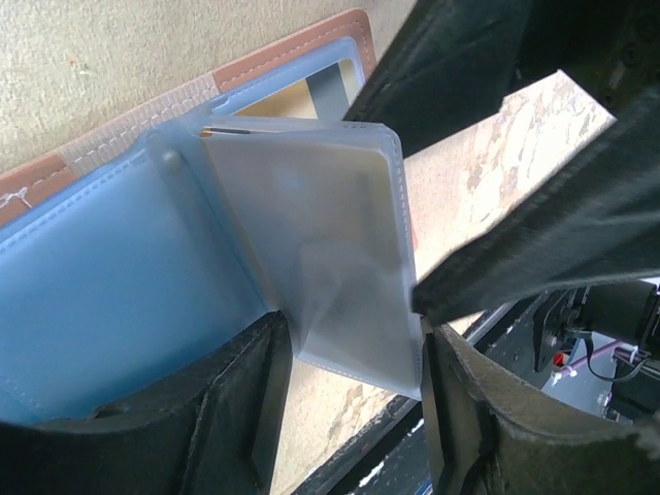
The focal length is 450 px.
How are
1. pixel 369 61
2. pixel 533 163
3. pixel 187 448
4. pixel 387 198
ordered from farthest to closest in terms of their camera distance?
pixel 533 163, pixel 369 61, pixel 387 198, pixel 187 448

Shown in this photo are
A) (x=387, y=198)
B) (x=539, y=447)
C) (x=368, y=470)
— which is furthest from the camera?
(x=368, y=470)

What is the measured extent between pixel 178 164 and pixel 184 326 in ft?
0.157

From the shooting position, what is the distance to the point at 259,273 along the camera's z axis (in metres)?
0.143

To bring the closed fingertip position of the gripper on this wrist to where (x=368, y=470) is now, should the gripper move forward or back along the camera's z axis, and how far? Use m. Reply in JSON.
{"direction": "forward", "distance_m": 0.098}

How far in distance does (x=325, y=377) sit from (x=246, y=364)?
0.346ft

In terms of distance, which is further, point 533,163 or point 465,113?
point 533,163

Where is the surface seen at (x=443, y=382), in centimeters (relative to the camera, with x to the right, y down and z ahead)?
(2.5, 3.0, 9.6)

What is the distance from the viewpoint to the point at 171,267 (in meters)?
0.129

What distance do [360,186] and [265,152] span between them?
2.4 cm

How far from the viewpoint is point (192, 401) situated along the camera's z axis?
78mm

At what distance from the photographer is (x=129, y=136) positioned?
0.385 ft

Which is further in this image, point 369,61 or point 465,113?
point 369,61

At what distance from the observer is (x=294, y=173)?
10.5cm

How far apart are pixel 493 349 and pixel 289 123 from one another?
0.273 m

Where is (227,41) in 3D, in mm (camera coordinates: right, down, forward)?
(-28, -57, 127)

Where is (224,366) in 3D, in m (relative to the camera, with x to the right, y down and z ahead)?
(-0.022, 0.025, 0.097)

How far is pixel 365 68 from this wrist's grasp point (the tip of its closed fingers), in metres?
0.093

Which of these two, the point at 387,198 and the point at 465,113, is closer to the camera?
the point at 387,198

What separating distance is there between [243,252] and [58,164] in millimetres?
52

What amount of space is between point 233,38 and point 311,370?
5.11 inches

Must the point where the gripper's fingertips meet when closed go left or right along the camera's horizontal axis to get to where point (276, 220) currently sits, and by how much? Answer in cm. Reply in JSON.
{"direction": "left", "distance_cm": 2.2}

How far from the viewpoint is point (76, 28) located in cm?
10.4

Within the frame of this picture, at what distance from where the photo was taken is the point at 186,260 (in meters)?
0.132

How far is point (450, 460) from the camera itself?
0.288ft

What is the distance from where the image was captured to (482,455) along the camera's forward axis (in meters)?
0.063

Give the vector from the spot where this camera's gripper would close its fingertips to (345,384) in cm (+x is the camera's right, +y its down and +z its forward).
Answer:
(-0.1, 4.0, 6.3)
